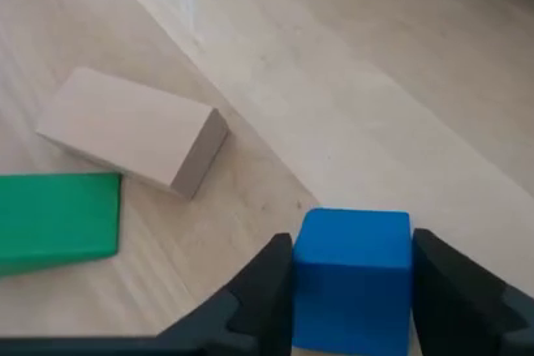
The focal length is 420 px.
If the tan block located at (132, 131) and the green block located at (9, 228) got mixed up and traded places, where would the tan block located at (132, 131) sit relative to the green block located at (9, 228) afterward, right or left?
left
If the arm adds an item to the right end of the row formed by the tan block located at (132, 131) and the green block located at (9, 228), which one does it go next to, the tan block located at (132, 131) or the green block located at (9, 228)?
the tan block
